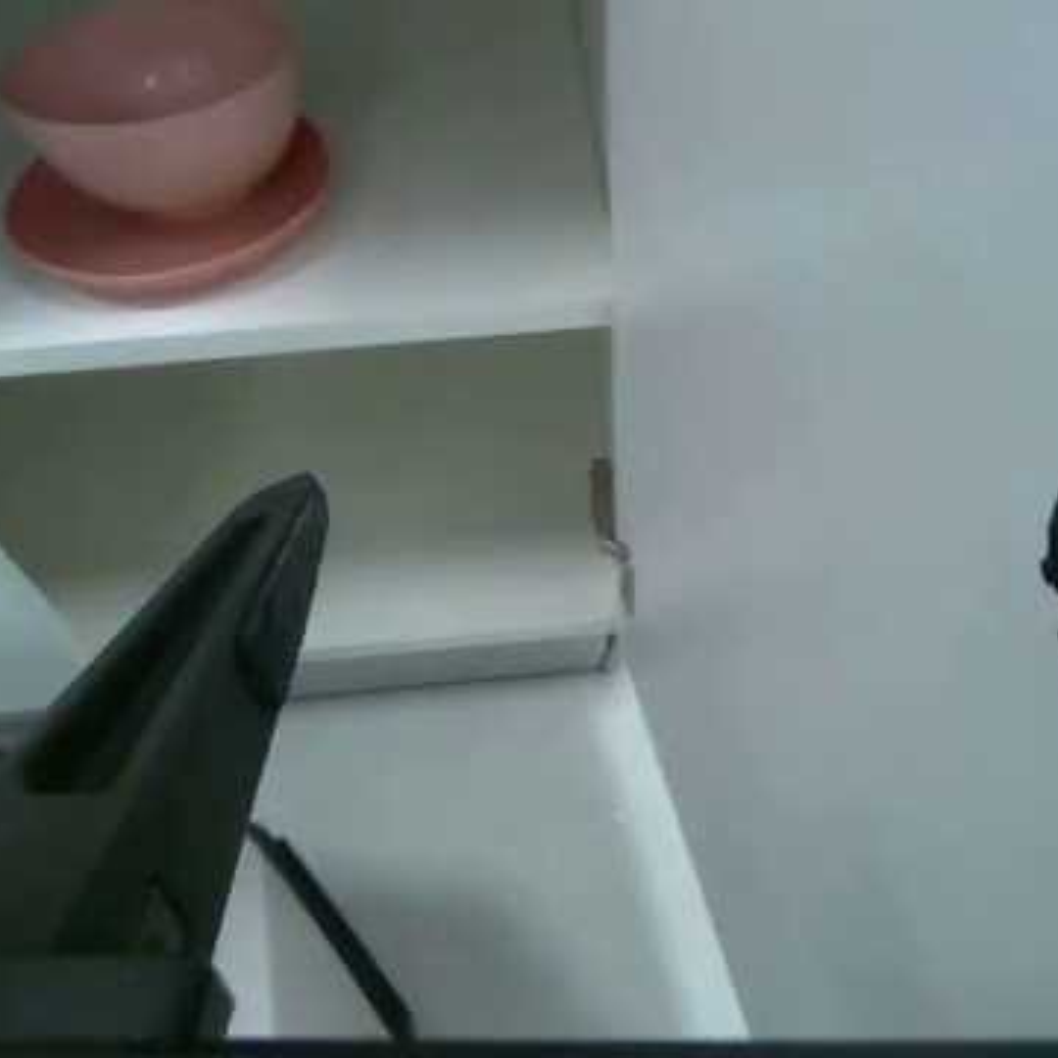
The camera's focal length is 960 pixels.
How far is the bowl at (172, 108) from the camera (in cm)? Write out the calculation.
Real size ≈ 13.3 cm
Opposite edges: (7, 108), (295, 108)
Size in pixels = 295 - 7 = 288 px
Depth = focal length * real size / size in pixels = 960 * 13.3 / 288 = 44.3 cm
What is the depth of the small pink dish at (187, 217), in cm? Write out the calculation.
Real size ≈ 15.4 cm
Opposite edges: (15, 244), (326, 196)
Size in pixels = sqrt((326 - 15)^2 + (244 - 196)^2) = 315 px
Depth = focal length * real size / size in pixels = 960 * 15.4 / 315 = 46.9 cm
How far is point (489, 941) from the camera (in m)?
0.664
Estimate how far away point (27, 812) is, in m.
0.071
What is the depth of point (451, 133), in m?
0.546
